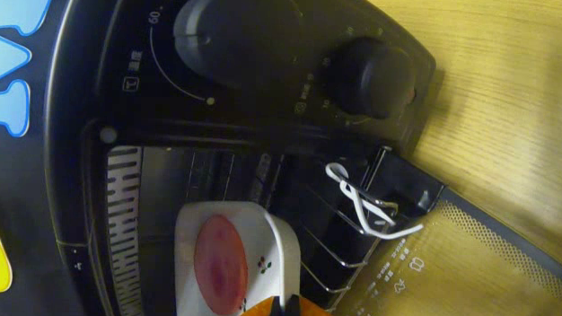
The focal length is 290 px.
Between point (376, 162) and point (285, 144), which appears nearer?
point (285, 144)

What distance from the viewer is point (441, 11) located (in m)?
0.164

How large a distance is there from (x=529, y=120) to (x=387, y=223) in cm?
11.4

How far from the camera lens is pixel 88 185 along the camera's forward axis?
0.078 meters

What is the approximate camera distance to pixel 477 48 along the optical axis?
14.8cm

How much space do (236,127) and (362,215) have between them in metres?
0.079

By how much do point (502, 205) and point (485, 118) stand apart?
6.3 cm

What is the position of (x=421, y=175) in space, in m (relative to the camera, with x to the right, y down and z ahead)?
(0.074, 0.010, 0.141)

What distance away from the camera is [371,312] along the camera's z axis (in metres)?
0.189

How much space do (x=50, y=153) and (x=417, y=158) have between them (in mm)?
200

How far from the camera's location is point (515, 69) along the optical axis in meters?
0.127

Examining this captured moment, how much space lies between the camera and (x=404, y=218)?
0.129 meters

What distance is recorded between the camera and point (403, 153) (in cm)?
18.1

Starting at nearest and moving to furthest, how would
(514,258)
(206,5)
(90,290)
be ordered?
(206,5) → (90,290) → (514,258)

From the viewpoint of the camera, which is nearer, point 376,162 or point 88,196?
point 88,196

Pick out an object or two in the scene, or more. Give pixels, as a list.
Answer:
- white rounded-square dish (234, 275)
- white cord (364, 204)

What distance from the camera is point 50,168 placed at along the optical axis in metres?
0.067

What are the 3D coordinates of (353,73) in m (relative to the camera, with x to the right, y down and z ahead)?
(0.028, -0.039, 0.108)
